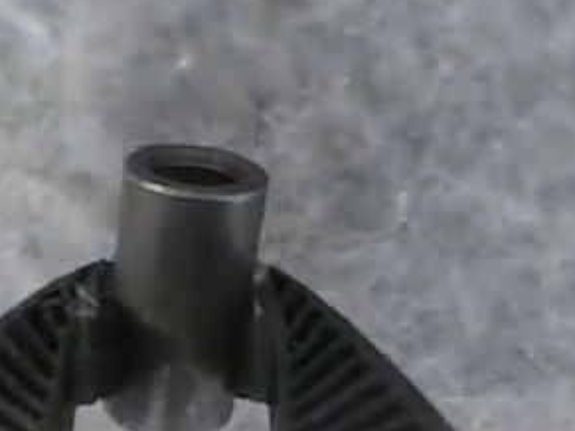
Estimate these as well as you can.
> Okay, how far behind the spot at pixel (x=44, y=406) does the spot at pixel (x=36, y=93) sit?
25 millimetres.
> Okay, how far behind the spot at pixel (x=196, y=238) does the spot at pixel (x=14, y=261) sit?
24 millimetres.
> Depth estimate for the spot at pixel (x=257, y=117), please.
128 millimetres.
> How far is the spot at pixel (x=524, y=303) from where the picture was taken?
138 millimetres.
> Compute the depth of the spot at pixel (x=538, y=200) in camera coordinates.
133 millimetres.
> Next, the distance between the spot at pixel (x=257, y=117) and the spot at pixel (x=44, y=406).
50 millimetres.
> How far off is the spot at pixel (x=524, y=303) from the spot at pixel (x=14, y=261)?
77 millimetres.
